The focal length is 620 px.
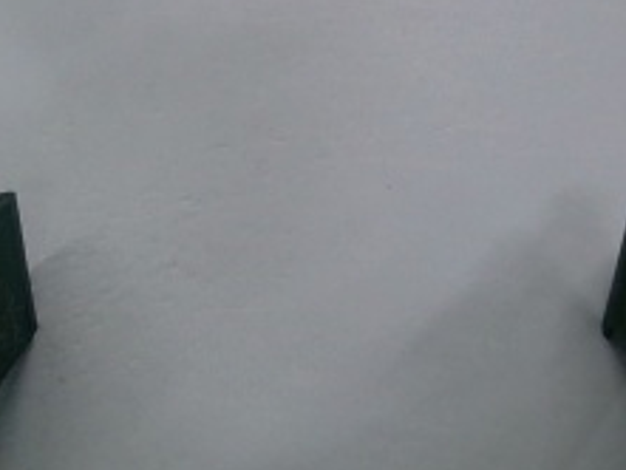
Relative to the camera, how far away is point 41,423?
90mm

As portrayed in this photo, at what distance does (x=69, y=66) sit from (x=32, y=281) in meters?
0.044

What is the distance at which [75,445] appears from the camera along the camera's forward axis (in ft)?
0.291

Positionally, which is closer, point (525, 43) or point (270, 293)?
point (270, 293)

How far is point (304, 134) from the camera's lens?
0.375 feet

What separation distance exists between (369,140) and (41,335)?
0.066 m

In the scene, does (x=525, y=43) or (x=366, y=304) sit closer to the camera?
(x=366, y=304)

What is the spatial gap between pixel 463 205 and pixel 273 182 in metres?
0.034

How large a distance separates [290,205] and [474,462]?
0.051 metres

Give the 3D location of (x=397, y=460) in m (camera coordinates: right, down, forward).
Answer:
(0.013, 0.034, 0.092)

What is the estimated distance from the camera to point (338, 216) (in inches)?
4.25

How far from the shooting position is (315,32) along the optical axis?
0.124 meters

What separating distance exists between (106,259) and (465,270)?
6.1 cm

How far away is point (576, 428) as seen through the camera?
96 millimetres

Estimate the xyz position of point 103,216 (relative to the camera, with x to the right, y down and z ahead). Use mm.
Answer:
(-36, -3, 104)

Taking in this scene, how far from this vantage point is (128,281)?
100mm

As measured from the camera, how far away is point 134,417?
0.299 feet

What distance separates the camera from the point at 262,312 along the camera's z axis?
0.327 ft

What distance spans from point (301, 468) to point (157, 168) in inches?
2.22

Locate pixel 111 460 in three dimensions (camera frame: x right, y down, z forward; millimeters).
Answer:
(-30, 33, 88)
